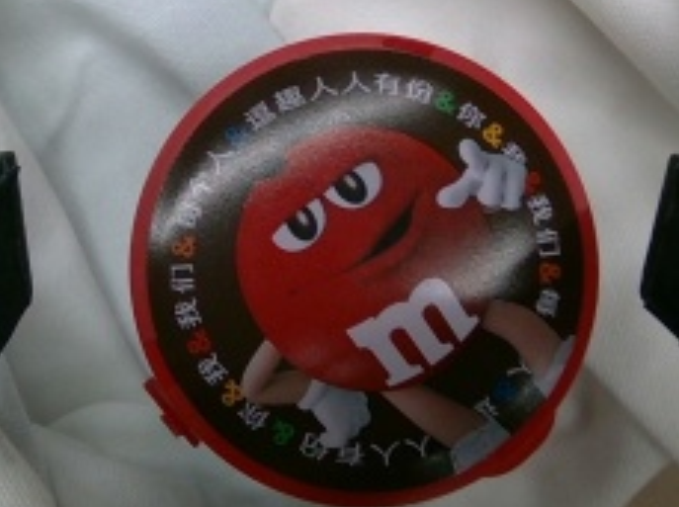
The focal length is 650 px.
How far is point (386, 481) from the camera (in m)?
0.08
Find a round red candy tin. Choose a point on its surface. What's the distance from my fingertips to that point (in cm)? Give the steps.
Where the fingertips would meet: pixel (351, 186), depth ≈ 11.2 cm
Round red candy tin: pixel (366, 265), depth ≈ 8.5 cm
Ahead = object depth − fingertip depth = 8.5 − 11.2 = -2.7 cm
Right of the fingertips ≈ 0.0 cm
Down from the fingertips ≈ 1.0 cm
Distance = √(ahead² + right² + down²) = √((-2.7)² + 0.0² + 1.0²) = 2.9 cm
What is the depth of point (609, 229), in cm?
14.5
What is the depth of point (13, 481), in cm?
10.8
